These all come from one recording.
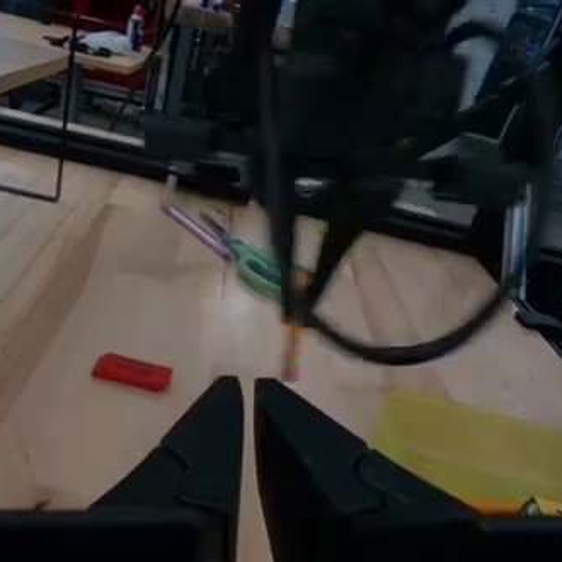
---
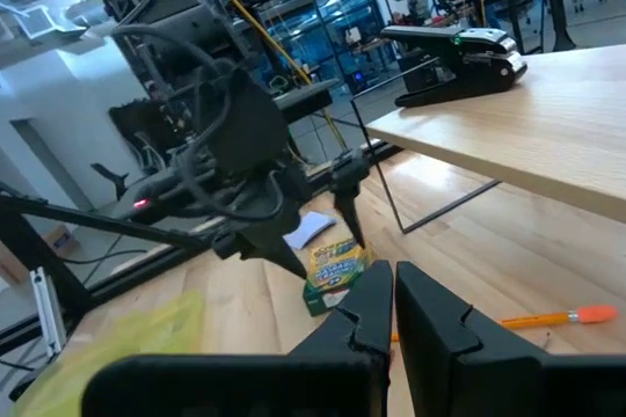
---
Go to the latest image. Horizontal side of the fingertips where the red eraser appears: right
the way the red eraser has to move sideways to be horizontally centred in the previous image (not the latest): right.
